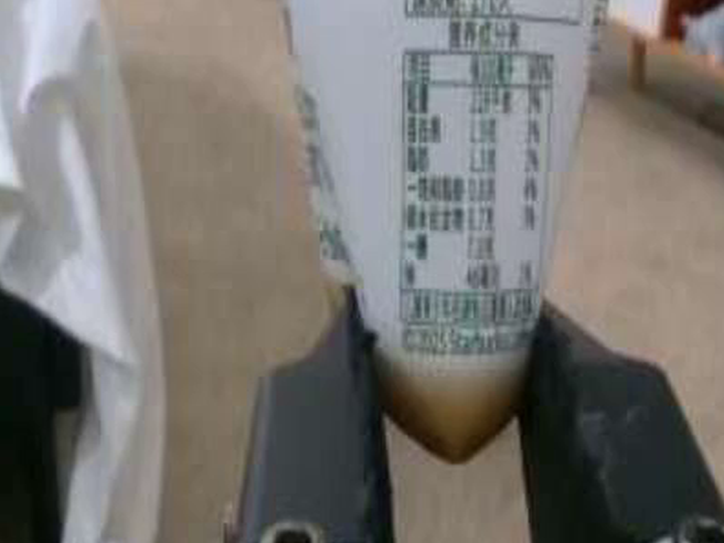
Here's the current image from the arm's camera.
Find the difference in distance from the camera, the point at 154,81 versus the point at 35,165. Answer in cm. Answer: 151.8 centimetres behind.
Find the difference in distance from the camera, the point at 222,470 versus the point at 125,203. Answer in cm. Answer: 29.1 centimetres behind.
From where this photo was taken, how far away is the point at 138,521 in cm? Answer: Close to 76.9 centimetres.
